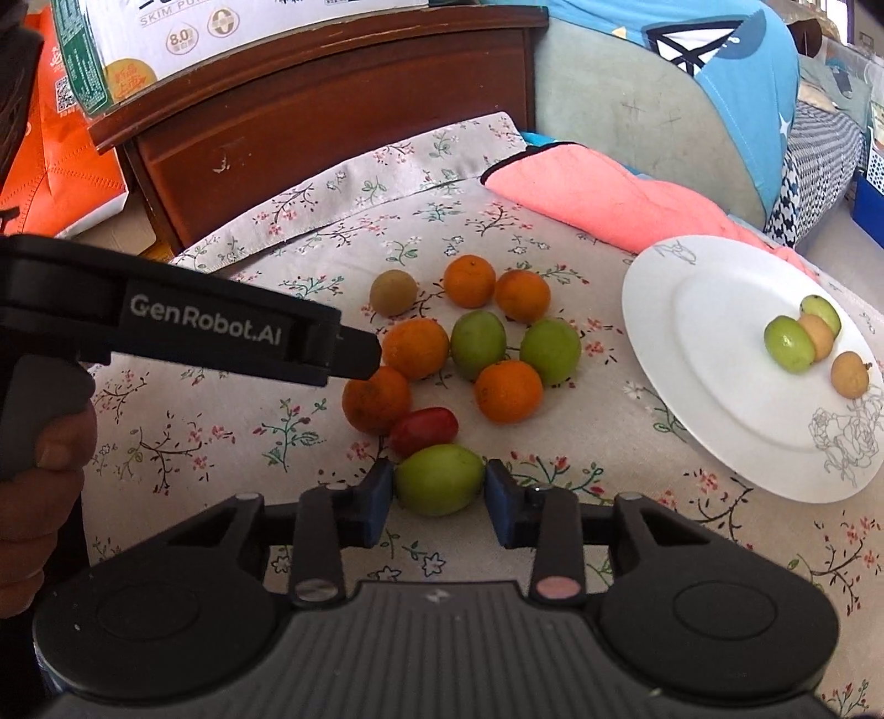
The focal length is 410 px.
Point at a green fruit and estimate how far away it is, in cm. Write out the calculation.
Pixel: (440, 480)
Endpoints: (439, 444), (439, 517)
Size in pixels = 517 − 444 = 73 px
True size ≈ 2.5 cm
Distance = focal length × true size / size in pixels = 410 × 2.5 / 73 = 14.0 cm
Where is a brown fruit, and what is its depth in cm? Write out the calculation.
Pixel: (392, 293)
Endpoints: (387, 317), (399, 269)
Size in pixels = √((399 − 387)² + (317 − 269)²) = 49 px
True size ≈ 2.9 cm
Distance = focal length × true size / size in pixels = 410 × 2.9 / 49 = 24.3 cm
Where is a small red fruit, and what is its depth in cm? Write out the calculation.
Pixel: (425, 431)
Endpoints: (389, 441), (456, 419)
Size in pixels = √((456 − 389)² + (441 − 419)²) = 71 px
True size ≈ 3.0 cm
Distance = focal length × true size / size in pixels = 410 × 3.0 / 71 = 17.3 cm
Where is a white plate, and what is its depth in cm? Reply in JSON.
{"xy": [717, 420], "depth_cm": 16.1}
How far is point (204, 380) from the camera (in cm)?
23.2
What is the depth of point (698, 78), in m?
0.252
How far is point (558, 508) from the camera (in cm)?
8.4
